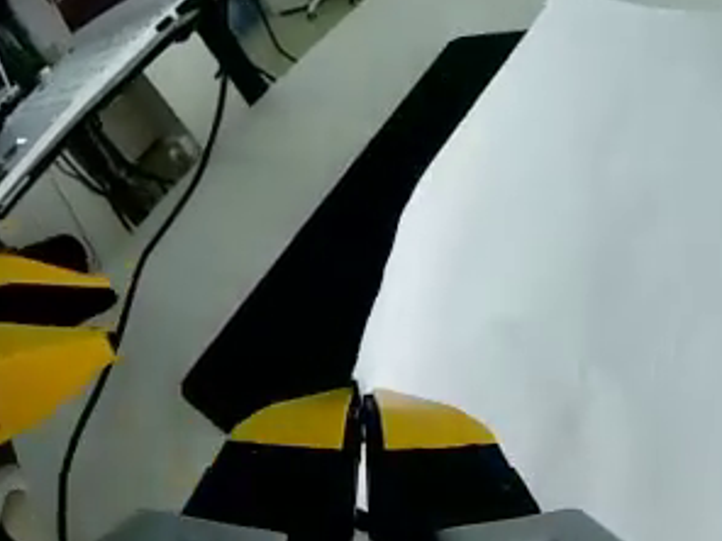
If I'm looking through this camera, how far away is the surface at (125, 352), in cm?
around 30.9 cm
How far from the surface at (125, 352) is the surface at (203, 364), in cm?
around 8.1 cm
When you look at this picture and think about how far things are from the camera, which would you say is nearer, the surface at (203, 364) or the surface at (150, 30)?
the surface at (203, 364)
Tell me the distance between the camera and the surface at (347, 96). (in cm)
around 39.6 cm
